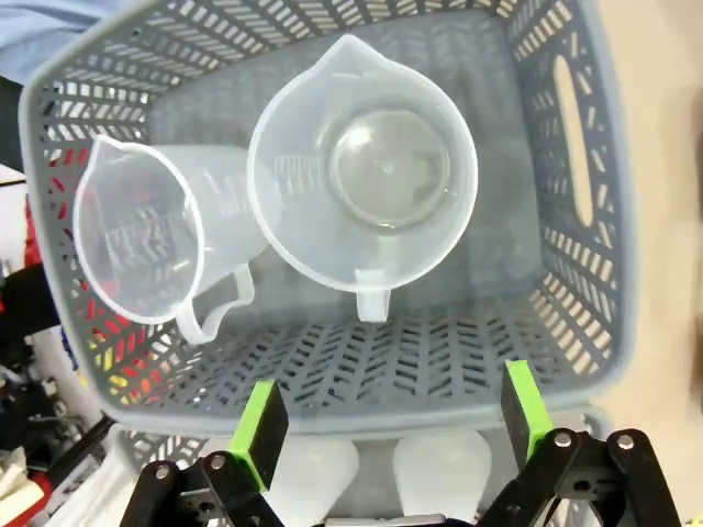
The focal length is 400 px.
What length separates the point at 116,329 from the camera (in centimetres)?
23.7

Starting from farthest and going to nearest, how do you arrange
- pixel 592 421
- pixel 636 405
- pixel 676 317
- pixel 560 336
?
1. pixel 636 405
2. pixel 676 317
3. pixel 560 336
4. pixel 592 421

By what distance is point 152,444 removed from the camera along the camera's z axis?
25.4 centimetres

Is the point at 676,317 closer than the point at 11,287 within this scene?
Yes

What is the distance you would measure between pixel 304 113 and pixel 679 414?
0.407 metres

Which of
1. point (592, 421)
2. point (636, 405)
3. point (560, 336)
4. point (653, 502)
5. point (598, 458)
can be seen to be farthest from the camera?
point (636, 405)

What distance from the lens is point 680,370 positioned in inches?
10.30

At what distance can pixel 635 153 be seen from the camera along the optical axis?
0.750ft

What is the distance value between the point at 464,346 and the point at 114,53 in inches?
10.49

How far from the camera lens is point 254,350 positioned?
0.265 meters

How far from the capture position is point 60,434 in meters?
1.741

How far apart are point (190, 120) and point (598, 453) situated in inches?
12.64

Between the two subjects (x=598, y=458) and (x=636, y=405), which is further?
(x=636, y=405)

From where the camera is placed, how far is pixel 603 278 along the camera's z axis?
0.161 m

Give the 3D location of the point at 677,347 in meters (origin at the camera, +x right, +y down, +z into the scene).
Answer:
(0.276, 0.066, 0.258)

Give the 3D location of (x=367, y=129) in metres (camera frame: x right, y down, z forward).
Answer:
(0.008, -0.095, 0.257)

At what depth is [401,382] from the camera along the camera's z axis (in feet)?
0.643

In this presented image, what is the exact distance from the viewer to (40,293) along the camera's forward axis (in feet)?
3.254

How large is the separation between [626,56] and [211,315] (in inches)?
13.34

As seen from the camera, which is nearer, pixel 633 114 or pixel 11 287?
pixel 633 114

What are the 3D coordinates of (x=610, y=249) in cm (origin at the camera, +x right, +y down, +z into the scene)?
(11.1, -0.9, 15.0)

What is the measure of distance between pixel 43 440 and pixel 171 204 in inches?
92.22

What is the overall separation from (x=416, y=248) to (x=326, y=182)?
98 millimetres
